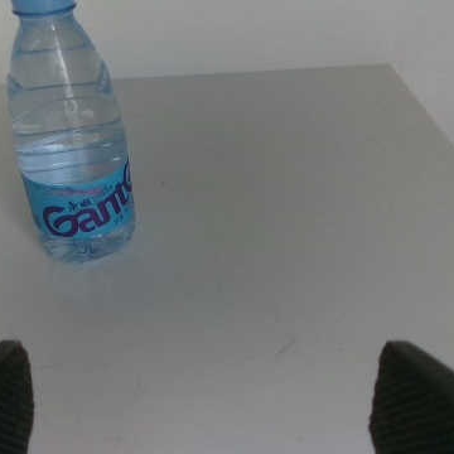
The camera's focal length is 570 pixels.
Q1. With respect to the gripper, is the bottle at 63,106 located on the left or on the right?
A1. left

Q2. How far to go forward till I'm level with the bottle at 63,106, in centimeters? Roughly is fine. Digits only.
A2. 22

